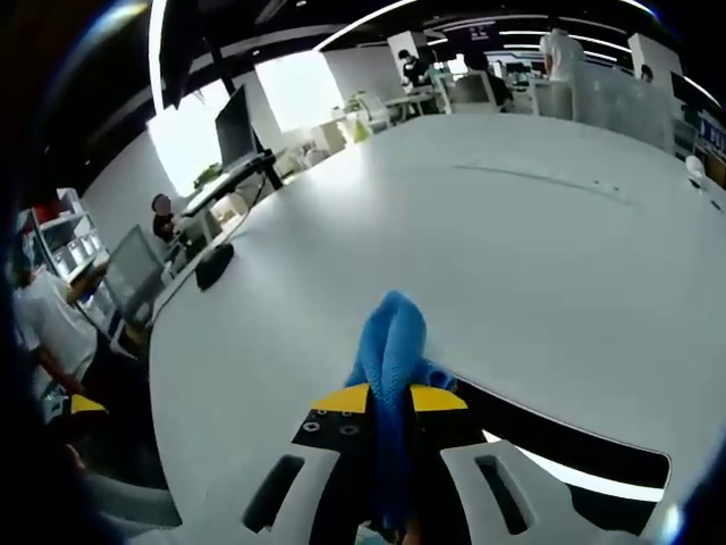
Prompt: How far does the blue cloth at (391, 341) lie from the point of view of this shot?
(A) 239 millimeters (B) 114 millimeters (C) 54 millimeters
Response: B

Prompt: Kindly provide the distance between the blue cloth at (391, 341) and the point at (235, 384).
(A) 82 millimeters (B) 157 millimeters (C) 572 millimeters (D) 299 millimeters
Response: B

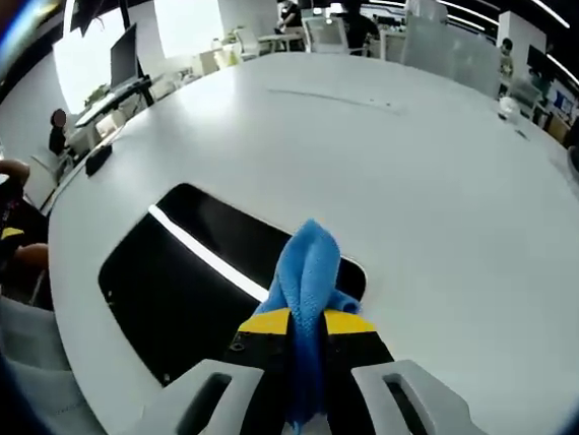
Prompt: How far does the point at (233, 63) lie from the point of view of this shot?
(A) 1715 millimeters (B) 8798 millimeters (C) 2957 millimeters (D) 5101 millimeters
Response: C

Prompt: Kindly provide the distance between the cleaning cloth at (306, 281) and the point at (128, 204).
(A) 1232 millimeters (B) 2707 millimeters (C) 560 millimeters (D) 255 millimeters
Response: D

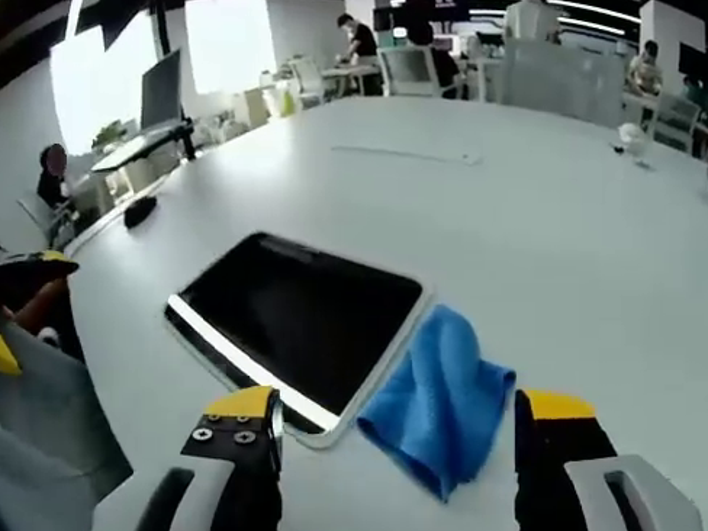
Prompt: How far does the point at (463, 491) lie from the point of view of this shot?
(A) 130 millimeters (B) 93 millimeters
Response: A

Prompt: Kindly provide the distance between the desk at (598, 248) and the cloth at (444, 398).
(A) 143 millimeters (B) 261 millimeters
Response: B

